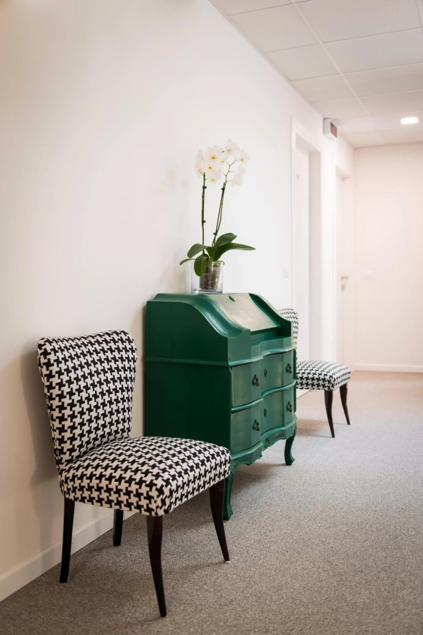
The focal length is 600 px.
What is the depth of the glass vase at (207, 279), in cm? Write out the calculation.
Edge pixels: (209, 262), (209, 293)
Real span ≈ 15.7 cm
Apparent span = 293 − 262 = 31 px
Depth = focal length × real span ÷ apparent span = 600 × 15.7 ÷ 31 = 303.9 cm
